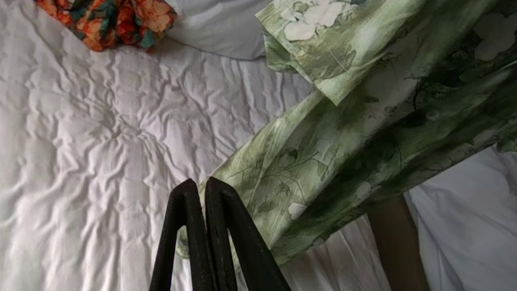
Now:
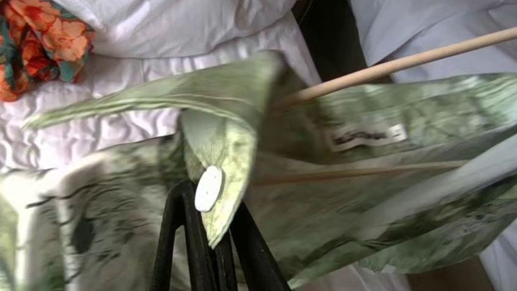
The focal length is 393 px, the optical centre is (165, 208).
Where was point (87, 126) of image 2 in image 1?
[154, 86]
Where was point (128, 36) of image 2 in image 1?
[198, 27]
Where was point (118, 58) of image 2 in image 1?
[183, 44]
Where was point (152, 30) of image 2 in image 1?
[217, 28]
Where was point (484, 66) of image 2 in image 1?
hidden
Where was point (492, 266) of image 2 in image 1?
out of view
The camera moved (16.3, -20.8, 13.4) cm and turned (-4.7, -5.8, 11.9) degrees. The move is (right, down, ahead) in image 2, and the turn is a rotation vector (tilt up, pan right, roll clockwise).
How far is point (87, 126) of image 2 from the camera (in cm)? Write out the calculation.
Same point in image 1: (154, 86)
Lens distortion: small
Without the rotation = (154, 86) rotated by (4.7, 5.8, -11.9) degrees = (165, 51)
Parallax in x = 165 - 87 = 78 px
Pixels from centre = 165 - 165 = 0 px
Depth = (focal length * move right - pixels from centre * move ahead) / parallax = (393 * 16.3 - 0 * 13.4) / 78 = (6405.9 - 0) / 78 = 6405.9 / 78 = 82.1 cm
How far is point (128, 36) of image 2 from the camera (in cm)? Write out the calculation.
Same point in image 1: (198, 27)
Lens distortion: small
Without the rotation = (198, 27) rotated by (4.7, 5.8, -11.9) degrees = (197, -23)
Parallax in x = 197 - 128 = 69 px
Pixels from centre = 197 - 165 = 32 px
Depth = (focal length * move right - pixels from centre * move ahead) / parallax = (393 * 16.3 - 32 * 13.4) / 69 = (6405.9 - 428.8) / 69 = 5977.1 / 69 = 86.6 cm
